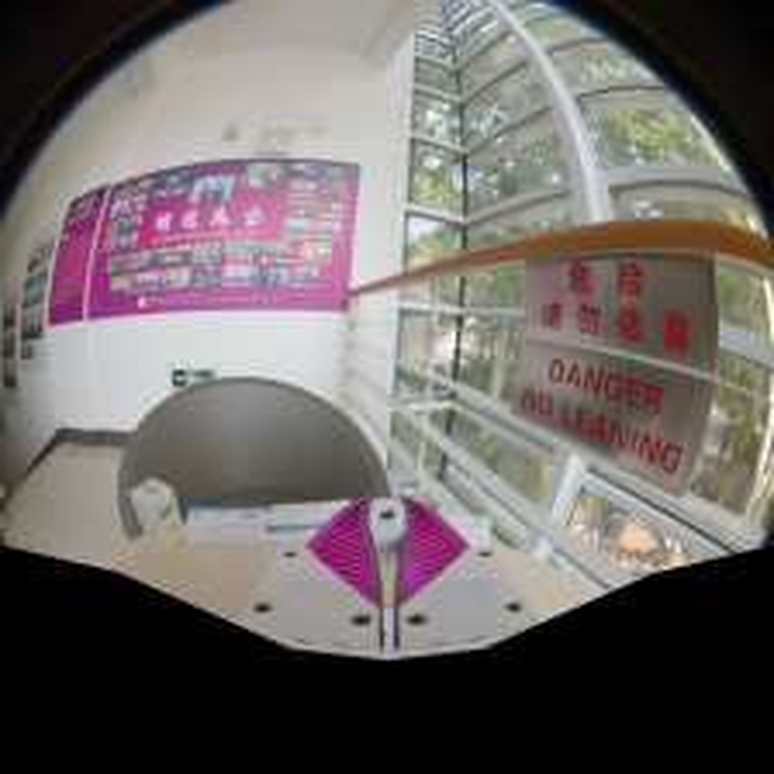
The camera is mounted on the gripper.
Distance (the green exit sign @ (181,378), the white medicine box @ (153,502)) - 198.0 centimeters
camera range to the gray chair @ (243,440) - 88.0 centimeters
